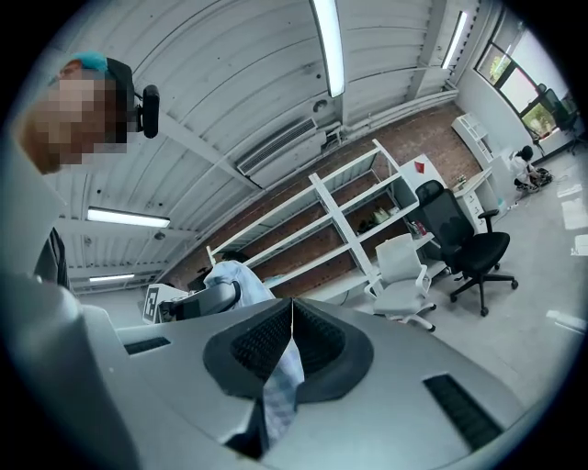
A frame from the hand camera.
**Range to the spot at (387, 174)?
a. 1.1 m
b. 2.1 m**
b

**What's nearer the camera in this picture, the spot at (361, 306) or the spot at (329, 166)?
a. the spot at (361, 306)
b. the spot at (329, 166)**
a

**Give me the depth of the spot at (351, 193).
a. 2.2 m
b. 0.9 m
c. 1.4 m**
a

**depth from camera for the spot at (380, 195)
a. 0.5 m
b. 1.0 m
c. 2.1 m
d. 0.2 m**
c

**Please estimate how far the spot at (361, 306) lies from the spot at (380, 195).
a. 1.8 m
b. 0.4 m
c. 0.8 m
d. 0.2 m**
a

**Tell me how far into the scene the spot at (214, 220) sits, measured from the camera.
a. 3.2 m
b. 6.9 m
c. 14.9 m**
a

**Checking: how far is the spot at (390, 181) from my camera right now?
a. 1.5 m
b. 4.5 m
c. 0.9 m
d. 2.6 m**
a

